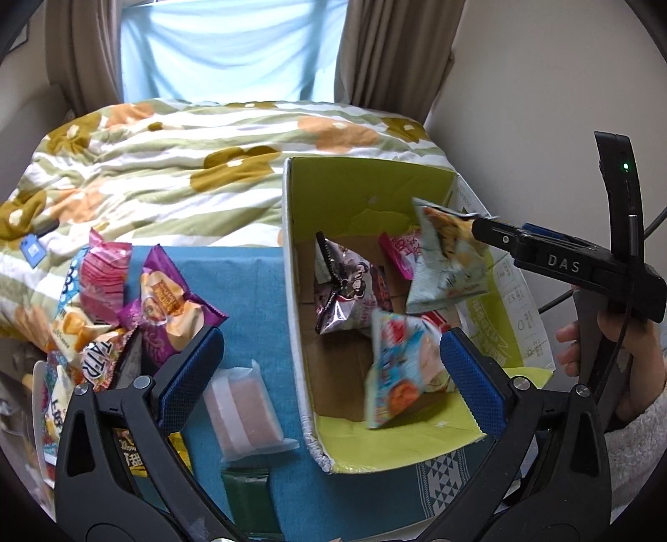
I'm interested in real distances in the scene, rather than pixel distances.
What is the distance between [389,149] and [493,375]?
88.8 cm

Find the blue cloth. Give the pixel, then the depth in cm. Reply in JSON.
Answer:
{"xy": [250, 292], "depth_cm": 30.0}

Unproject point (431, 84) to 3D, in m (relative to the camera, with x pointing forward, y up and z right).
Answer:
(1.010, 0.859, 0.494)

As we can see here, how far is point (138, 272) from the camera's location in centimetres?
28.3

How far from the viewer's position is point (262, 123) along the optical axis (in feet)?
2.604

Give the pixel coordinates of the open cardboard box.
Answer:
(296, 292)

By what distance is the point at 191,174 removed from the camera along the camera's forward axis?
647 mm

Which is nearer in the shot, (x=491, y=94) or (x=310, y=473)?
(x=310, y=473)

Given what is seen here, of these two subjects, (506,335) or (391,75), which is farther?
(391,75)

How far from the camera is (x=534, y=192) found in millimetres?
615

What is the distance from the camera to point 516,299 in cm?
22.4

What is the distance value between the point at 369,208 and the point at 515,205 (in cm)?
68.6

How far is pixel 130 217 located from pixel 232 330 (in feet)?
1.748

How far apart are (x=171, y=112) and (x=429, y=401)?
128.7 cm

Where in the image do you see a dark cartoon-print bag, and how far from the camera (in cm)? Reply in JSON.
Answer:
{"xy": [346, 292], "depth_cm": 22.7}

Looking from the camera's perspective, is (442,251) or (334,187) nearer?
(442,251)

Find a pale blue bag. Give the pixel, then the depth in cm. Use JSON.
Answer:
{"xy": [400, 367], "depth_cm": 20.6}

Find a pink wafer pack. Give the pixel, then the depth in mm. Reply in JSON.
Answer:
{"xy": [246, 409], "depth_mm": 197}

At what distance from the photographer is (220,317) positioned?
0.711ft

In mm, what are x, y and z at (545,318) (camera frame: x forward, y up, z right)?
(579, -197, 661)

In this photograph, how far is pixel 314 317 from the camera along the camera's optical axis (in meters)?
0.283

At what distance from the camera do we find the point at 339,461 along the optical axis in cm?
12.0
